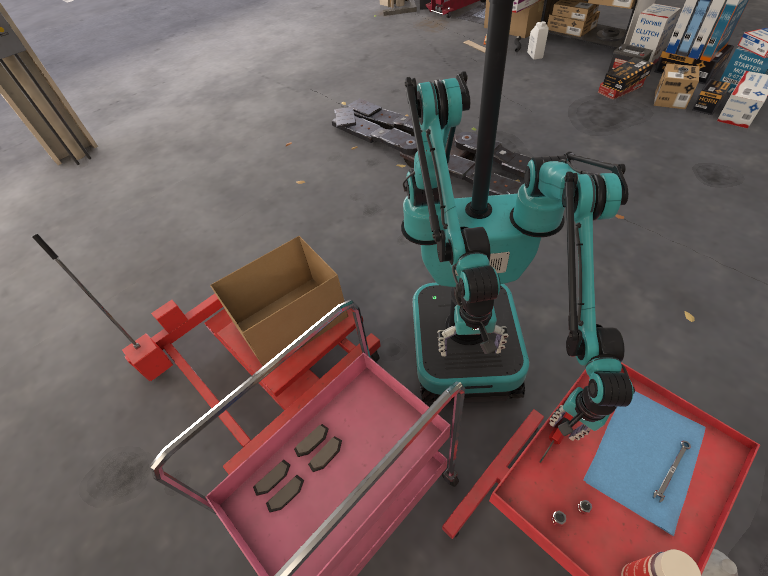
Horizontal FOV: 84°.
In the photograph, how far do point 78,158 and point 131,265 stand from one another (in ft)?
5.29

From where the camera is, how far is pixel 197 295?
8.216 feet

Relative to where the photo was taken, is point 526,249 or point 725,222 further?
point 725,222

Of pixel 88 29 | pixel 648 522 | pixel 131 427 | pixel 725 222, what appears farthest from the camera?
pixel 88 29

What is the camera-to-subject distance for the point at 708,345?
6.624ft

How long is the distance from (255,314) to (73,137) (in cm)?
269.2

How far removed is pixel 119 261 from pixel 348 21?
13.177ft

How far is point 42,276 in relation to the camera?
2.72 metres

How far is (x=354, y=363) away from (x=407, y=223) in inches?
19.86

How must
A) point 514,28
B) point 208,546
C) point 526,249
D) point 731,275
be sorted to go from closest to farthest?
point 526,249 → point 208,546 → point 731,275 → point 514,28

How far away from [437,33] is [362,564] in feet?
16.19

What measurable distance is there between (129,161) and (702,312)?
13.509 ft

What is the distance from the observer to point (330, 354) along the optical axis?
2169mm

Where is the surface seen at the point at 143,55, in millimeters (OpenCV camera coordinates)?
(-2804, -2711, 4958)

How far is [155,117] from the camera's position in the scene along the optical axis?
396.0 cm

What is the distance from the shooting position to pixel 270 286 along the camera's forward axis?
2009 mm

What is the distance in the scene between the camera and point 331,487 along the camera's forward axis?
4.216ft

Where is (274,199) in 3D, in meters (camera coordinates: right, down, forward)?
(-0.778, -0.629, 3.020)

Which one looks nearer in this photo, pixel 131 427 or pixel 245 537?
pixel 245 537

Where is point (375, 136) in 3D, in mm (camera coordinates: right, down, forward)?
(-66, -1169, 3281)

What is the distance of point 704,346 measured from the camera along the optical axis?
201.8 cm

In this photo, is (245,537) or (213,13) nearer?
(245,537)

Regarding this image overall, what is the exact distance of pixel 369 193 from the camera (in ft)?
9.74
